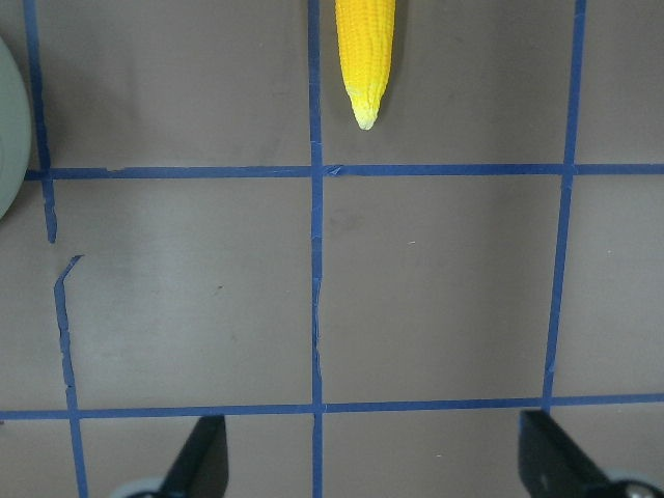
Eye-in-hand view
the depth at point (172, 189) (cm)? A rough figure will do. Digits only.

44

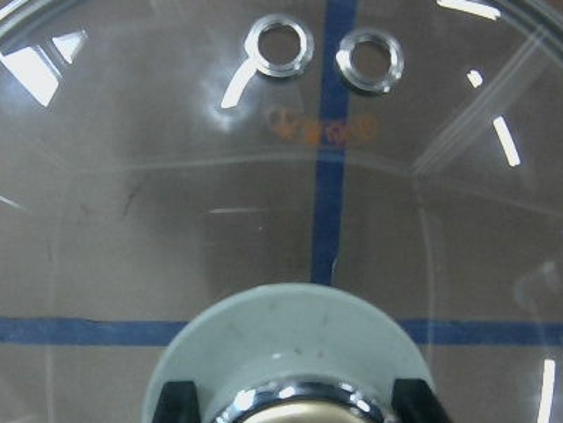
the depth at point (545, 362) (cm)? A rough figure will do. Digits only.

25

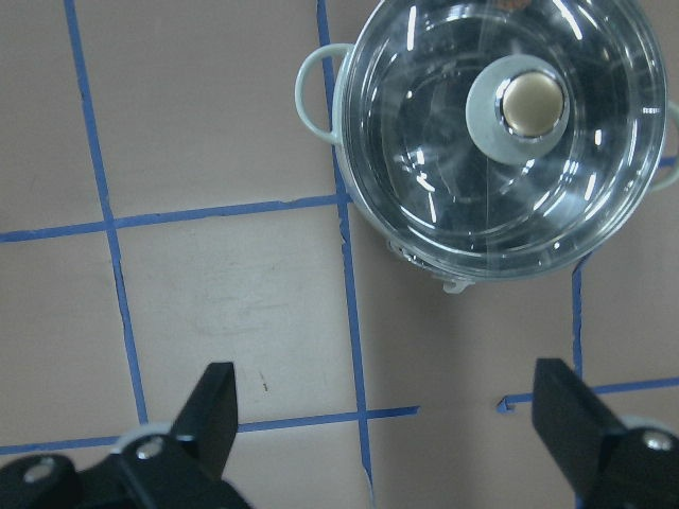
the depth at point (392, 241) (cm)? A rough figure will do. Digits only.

38

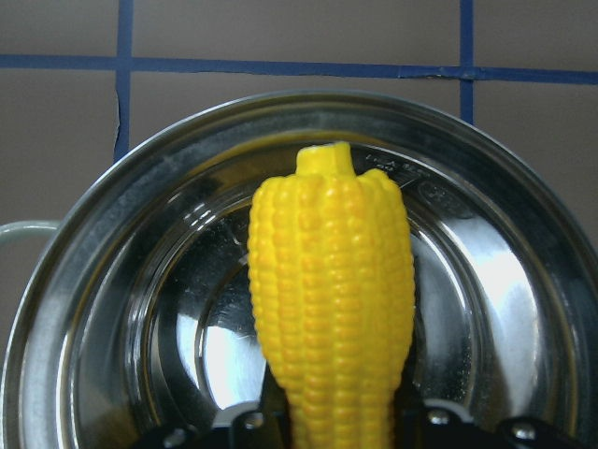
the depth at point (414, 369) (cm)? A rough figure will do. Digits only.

24

